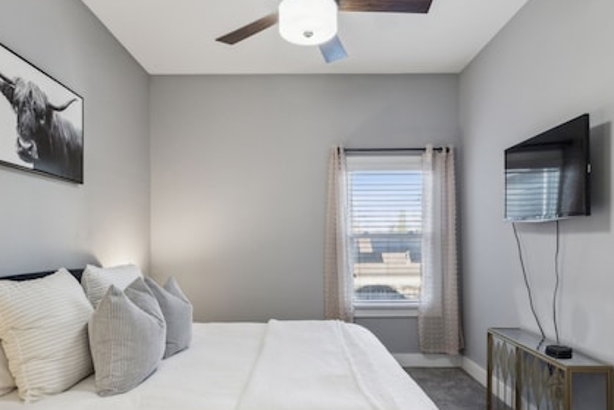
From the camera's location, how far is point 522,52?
117 inches

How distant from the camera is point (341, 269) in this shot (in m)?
3.76

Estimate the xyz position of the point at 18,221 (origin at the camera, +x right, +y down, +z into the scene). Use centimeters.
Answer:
(-147, 9, 202)

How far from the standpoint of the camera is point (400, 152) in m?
3.96

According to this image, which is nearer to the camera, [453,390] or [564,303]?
[564,303]

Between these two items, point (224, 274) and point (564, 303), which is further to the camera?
point (224, 274)

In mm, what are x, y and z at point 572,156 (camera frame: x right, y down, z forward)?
(1409, -245, 2204)

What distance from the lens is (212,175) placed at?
12.8ft

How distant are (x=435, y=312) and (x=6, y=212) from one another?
3412 mm

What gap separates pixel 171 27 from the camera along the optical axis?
124 inches

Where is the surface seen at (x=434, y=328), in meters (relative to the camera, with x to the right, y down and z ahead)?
(1.21, 1.19, 3.75)

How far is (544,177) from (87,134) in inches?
116

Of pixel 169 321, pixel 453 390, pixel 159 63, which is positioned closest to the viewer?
pixel 169 321

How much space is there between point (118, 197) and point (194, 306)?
1239mm

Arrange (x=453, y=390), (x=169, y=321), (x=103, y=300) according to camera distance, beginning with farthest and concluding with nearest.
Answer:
(x=453, y=390), (x=169, y=321), (x=103, y=300)

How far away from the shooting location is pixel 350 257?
12.5ft

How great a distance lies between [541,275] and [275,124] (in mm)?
2578

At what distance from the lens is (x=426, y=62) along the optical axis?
3.80m

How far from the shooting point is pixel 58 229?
2341 millimetres

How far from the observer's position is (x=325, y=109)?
157 inches

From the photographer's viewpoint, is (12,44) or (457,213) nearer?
(12,44)

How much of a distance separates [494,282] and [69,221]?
10.3 ft

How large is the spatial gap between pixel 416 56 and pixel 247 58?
1468 mm
